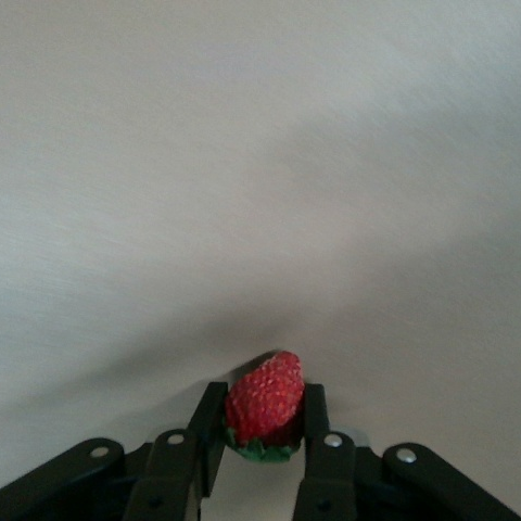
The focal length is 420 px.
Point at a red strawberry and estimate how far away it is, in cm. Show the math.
Location: (264, 402)
Endpoints: (263, 362), (266, 447)
Apparent span = sqrt((266 - 263)**2 + (447 - 362)**2) = 85 px
True span ~ 2.8 cm
Distance from the camera = focal length * true span / apparent span = 420 * 2.8 / 85 = 13.8 cm
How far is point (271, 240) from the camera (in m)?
0.15
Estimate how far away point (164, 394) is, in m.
0.16
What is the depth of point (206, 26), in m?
0.14
